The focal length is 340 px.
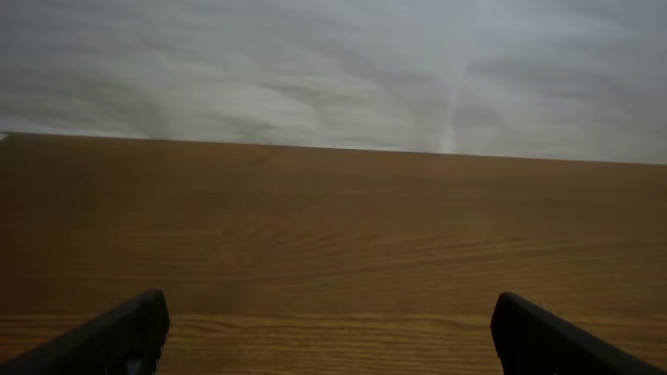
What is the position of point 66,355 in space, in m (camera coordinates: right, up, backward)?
(-0.050, -0.032, -0.064)

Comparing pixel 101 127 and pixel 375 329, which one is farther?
pixel 101 127

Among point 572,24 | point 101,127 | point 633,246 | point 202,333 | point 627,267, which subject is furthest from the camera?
point 101,127

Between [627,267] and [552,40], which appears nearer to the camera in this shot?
[627,267]

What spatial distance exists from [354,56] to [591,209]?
0.44m

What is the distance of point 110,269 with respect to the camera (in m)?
0.34

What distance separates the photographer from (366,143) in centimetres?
65.3

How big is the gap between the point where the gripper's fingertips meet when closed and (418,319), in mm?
248

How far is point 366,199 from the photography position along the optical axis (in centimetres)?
49.4

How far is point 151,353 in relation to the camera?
0.09 m

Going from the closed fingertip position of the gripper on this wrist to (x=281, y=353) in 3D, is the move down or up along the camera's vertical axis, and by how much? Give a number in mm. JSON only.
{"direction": "down", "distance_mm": 99}

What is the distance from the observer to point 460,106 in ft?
2.04

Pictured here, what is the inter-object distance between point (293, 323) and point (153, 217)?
0.24 meters

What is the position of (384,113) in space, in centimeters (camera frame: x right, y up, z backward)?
(10.7, 13.9, -62.4)

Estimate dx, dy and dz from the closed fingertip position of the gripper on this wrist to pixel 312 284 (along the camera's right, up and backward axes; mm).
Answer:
(-14, -62, -246)

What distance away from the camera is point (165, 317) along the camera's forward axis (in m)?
0.10

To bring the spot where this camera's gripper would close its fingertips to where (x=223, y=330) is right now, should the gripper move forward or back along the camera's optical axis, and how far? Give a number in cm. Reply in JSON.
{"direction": "forward", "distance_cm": 19.3}

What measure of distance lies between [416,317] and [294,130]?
42.0cm

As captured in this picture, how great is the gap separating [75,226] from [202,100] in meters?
0.30

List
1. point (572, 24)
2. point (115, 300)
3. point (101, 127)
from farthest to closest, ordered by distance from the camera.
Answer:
1. point (101, 127)
2. point (572, 24)
3. point (115, 300)

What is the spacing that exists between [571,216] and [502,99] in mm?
242

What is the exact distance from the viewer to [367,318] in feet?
1.02

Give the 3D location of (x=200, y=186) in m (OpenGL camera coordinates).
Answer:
(-0.185, 0.002, -0.497)

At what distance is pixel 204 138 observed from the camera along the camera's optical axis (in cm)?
63.5

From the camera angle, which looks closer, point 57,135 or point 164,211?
point 164,211

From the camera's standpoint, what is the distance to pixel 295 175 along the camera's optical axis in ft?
1.79

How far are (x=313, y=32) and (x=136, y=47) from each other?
0.29 meters
